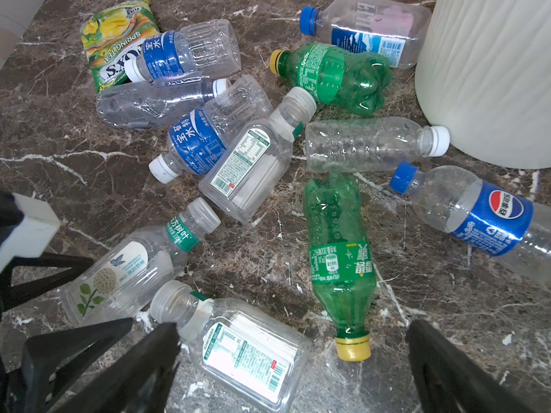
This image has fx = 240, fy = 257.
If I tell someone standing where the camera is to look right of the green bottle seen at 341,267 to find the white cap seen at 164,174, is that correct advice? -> no
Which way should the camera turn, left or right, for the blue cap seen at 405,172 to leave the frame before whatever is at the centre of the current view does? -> left
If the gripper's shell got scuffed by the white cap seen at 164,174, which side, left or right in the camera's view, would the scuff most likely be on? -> left
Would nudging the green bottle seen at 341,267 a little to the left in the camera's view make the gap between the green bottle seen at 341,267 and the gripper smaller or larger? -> smaller
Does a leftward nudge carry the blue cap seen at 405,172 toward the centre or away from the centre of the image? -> toward the centre
